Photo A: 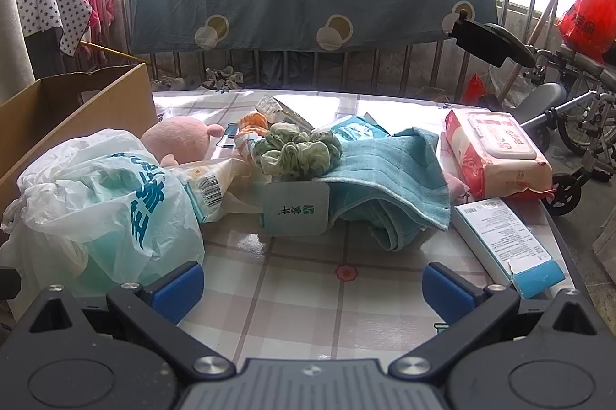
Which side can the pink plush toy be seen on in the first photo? left
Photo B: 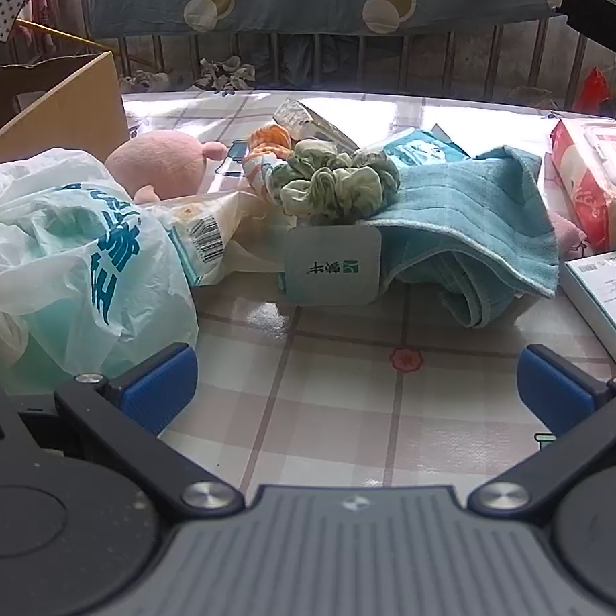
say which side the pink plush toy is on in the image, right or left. left
